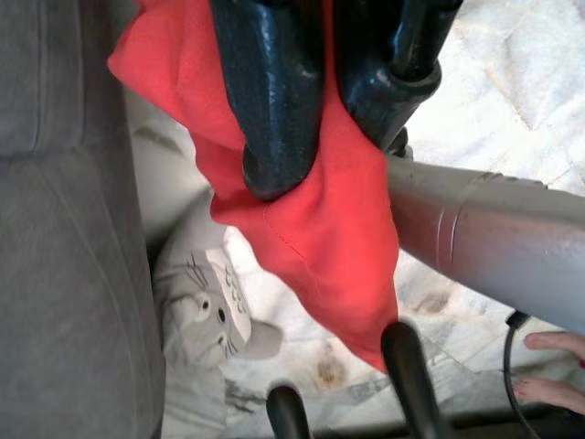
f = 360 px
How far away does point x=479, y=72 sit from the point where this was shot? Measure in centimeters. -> Looks like 80.3 cm.
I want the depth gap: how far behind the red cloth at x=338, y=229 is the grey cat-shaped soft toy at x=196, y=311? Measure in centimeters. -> That's about 68.8 cm.
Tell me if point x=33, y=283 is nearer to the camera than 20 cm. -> No.
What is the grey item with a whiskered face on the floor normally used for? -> It looks like a soft toy, which is normally used for cuddling or playing.
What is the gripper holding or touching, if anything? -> A piece of red cloth
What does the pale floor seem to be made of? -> Marble or marble-look tile
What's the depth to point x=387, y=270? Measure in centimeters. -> It's 10.4 cm away.
